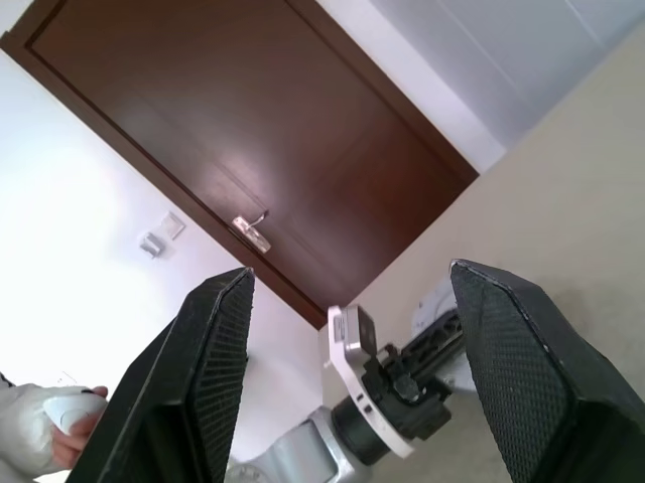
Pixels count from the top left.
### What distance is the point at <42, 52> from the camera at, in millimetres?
1313mm

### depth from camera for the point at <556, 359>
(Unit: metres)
0.06m

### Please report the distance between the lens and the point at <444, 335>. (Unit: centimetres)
27cm

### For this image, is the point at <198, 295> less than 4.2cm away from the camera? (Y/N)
N

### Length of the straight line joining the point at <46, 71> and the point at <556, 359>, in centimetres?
169cm

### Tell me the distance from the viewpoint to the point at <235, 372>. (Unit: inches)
3in

